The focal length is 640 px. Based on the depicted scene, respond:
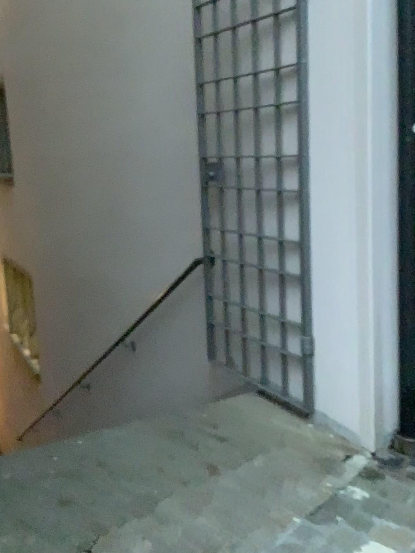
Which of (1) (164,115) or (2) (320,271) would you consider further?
(1) (164,115)

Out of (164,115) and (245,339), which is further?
(164,115)

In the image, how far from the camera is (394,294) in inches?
93.7

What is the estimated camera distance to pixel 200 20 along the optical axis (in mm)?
3334

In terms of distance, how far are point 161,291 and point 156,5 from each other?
187cm

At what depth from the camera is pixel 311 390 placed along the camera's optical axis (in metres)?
2.91

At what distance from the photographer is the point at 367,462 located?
8.19 feet

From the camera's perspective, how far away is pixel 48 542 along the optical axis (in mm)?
2059

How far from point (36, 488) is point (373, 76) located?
1920 mm

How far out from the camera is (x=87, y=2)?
4.77m

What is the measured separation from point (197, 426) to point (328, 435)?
1.85 ft

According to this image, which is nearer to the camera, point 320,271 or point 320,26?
point 320,26

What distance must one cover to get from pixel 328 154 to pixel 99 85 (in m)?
2.82

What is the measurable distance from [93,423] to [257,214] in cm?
230

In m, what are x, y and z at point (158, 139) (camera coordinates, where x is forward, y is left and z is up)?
(4.12, 0.32, 0.89)

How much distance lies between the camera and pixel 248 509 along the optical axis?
87.0 inches

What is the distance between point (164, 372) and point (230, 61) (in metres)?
2.28

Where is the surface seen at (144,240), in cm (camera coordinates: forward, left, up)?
(460, 46, 26)

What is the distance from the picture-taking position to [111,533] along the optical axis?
2103 mm

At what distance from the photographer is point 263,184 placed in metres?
3.02

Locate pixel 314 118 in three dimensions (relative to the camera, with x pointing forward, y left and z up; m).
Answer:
(2.60, -0.44, 0.65)

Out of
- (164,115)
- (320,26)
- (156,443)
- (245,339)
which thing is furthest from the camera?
(164,115)

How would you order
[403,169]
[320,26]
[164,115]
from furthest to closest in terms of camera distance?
1. [164,115]
2. [320,26]
3. [403,169]
